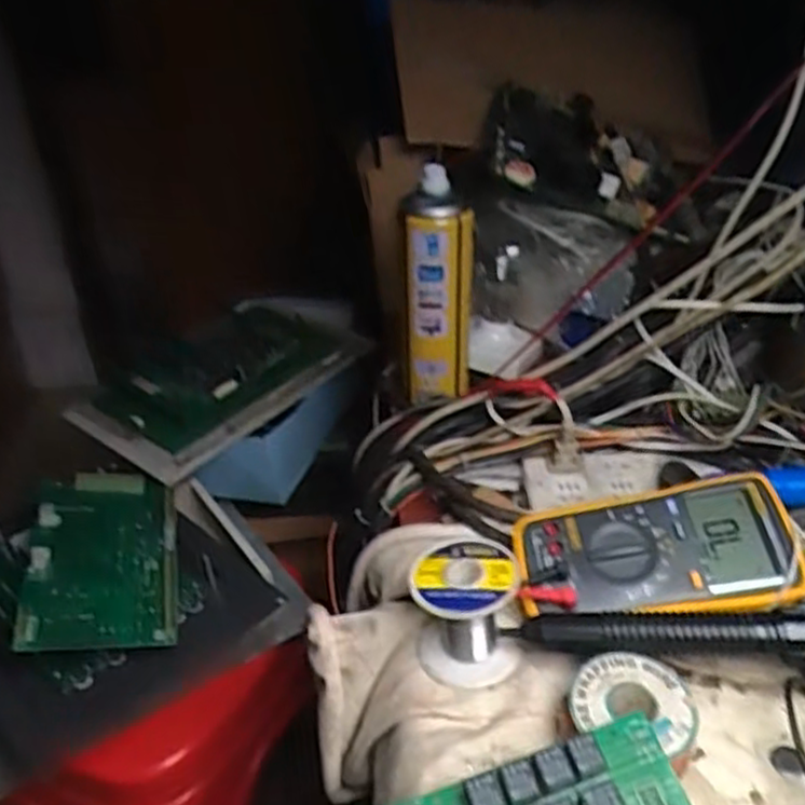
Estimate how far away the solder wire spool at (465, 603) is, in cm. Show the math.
Opposite edges: (464, 539), (465, 688)
True size ≈ 9.2 cm
Apparent size = √((465 - 464)² + (688 - 539)²) = 149 px
Focal length ≈ 790 px
Distance = focal length · true size / apparent size = 790 · 9.2 / 149 = 48.8 cm
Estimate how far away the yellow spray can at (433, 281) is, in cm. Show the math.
Opposite edges: (434, 161), (443, 397)
True size ≈ 21.0 cm
Apparent size = √((443 - 434)² + (397 - 161)²) = 236 px
Distance = focal length · true size / apparent size = 790 · 21.0 / 236 = 70.3 cm
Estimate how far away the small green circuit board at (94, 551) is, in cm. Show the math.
Opposite edges: (95, 471), (94, 650)
True size ≈ 15.8 cm
Apparent size = √((95 - 94)² + (650 - 471)²) = 179 px
Distance = focal length · true size / apparent size = 790 · 15.8 / 179 = 69.7 cm
